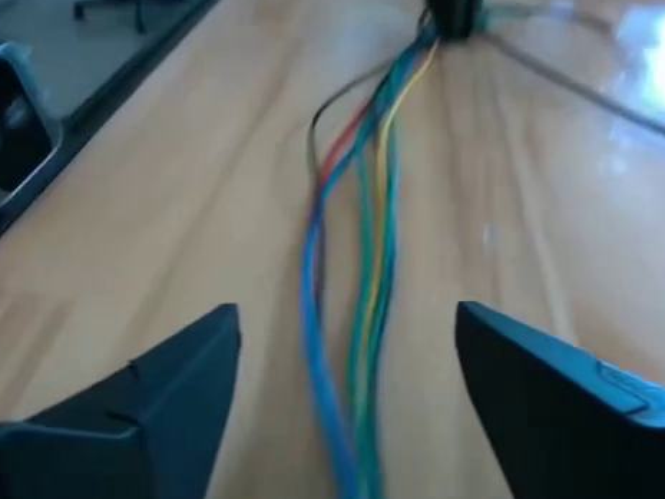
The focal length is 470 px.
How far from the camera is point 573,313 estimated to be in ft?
0.484

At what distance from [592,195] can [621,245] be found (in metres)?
0.030

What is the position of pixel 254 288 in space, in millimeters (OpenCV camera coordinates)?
(-24, 12, 143)

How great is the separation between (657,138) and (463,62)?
113 mm

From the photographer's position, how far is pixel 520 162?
8.20 inches

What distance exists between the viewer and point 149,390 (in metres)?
0.064

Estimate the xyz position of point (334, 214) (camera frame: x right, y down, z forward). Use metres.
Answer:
(0.001, -0.013, 0.172)

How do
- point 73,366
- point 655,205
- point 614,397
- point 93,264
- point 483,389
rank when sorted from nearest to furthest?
1. point 614,397
2. point 483,389
3. point 73,366
4. point 93,264
5. point 655,205

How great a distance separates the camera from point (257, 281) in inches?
5.72

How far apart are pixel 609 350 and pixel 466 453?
0.194 ft

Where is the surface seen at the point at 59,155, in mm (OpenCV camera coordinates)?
(-108, -37, 180)

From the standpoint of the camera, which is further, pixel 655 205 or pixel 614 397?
pixel 655 205

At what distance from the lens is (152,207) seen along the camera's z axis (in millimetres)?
166

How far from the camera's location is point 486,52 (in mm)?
299

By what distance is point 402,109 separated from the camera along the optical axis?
0.773 feet

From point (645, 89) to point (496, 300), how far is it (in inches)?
8.43

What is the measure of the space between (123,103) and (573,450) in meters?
0.221

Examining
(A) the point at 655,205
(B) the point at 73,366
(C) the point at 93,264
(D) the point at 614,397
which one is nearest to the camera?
(D) the point at 614,397

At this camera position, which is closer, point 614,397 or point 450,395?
point 614,397

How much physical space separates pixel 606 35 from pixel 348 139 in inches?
9.95

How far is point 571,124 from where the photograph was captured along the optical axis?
239 mm

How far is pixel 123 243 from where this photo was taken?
0.152m

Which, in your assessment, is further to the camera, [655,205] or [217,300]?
[655,205]
